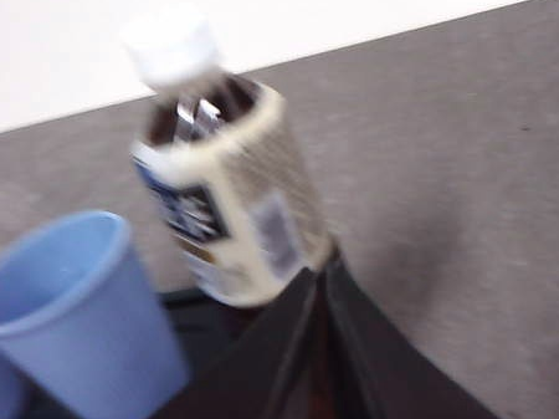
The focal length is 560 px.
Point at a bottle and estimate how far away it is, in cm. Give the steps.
Location: (215, 154)
Edges: (143, 180), (290, 130)
Span in pixels = √((290 − 143)² + (180 − 130)²) = 155 px
Actual span ≈ 6.1 cm
Distance = focal length × actual span / span in pixels = 560 × 6.1 / 155 = 22.0 cm
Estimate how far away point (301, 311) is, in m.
0.099
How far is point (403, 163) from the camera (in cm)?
46.5
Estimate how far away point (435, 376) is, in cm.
7.8
